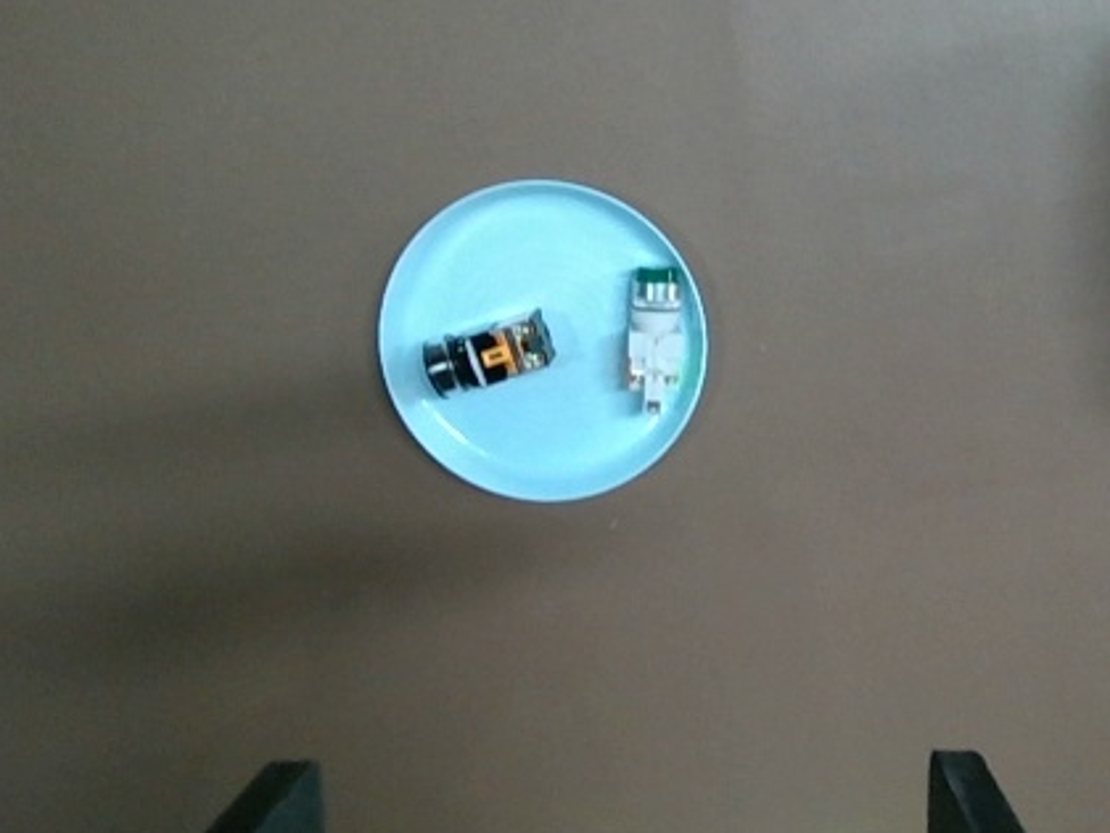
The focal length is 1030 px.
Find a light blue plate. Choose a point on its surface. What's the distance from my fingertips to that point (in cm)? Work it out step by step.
Where the fingertips would meet: at (634, 776), depth: about 16.4 cm
Light blue plate: at (558, 432), depth: about 60.7 cm
Ahead = object depth - fingertip depth = 60.7 - 16.4 = 44.3 cm
Right of the fingertips: about -7.2 cm
Down from the fingertips: about -3.6 cm
Total distance = sqrt(ahead^2 + right^2 + down^2) = sqrt(44.3^2 + (-7.2)^2 + (-3.6)^2) = 45.0 cm
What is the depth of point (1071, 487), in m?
0.63
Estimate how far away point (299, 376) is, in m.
0.60
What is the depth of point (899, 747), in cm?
67.2
